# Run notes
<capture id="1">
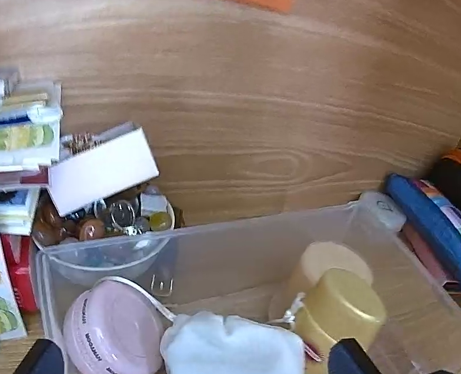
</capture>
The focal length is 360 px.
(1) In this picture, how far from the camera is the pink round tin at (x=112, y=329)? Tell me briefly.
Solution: I'd estimate 0.170 m.
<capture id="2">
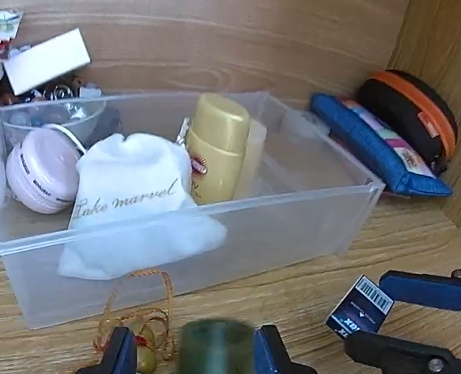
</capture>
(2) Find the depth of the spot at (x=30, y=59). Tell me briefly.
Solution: Around 0.258 m.
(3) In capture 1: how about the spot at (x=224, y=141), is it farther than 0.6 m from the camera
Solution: No.
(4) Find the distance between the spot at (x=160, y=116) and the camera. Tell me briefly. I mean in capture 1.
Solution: The spot at (x=160, y=116) sits about 0.290 m away.
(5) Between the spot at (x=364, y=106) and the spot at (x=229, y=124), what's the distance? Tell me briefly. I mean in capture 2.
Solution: It's about 0.326 m.
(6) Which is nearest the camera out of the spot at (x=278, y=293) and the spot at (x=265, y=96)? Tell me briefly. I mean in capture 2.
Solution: The spot at (x=278, y=293) is closer to the camera.
